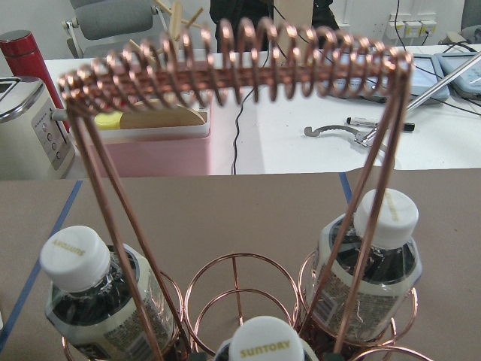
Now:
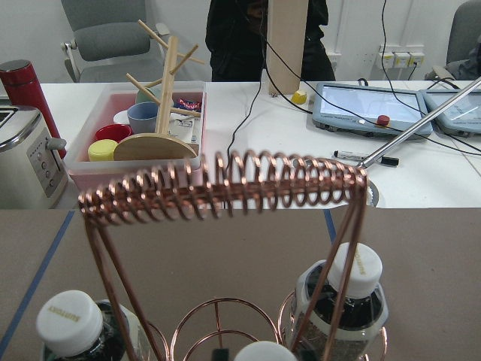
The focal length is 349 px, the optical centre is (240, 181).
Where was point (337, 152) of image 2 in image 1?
[349, 118]
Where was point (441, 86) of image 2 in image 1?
[457, 50]
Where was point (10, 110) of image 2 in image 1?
[12, 81]
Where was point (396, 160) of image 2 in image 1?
[412, 125]
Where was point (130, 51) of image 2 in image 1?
[132, 28]
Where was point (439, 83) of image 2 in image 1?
[454, 47]
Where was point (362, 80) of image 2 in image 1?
hidden
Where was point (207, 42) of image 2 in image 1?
[212, 14]
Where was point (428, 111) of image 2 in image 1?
[445, 75]
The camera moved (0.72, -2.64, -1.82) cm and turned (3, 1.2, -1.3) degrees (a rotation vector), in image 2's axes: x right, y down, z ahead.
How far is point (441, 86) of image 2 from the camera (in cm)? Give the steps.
Match in image 1: (457, 50)
Lens distortion: small
Corrected for the turn = (457, 50) rotated by (-3, -1.2, 1.3) degrees = (446, 77)
Parallax in y = 77 - 86 = -9 px, too small to triangulate
Estimated depth ≈ 107.9 cm
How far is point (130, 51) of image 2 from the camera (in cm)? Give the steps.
Match in image 1: (132, 28)
Lens distortion: small
Corrected for the turn = (132, 28) rotated by (-3, -1.2, 1.3) degrees = (130, 46)
Parallax in y = 46 - 51 = -5 px, too small to triangulate
Estimated depth ≈ 209.6 cm
